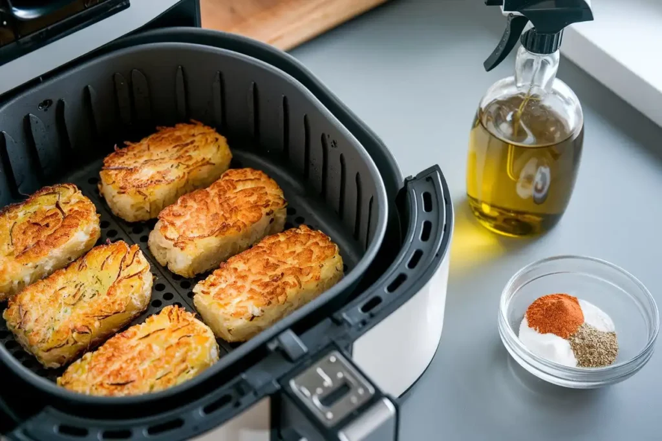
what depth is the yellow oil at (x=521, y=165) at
Around 725 mm.
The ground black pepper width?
Around 29 mm.
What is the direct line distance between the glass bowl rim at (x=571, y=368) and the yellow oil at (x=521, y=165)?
Around 126 mm.
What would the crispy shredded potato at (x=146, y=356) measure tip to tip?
Around 85 mm.
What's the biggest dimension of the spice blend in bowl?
Around 56 mm.
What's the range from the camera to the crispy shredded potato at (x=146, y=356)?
Around 651 mm.
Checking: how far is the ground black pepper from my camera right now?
Around 693 mm.
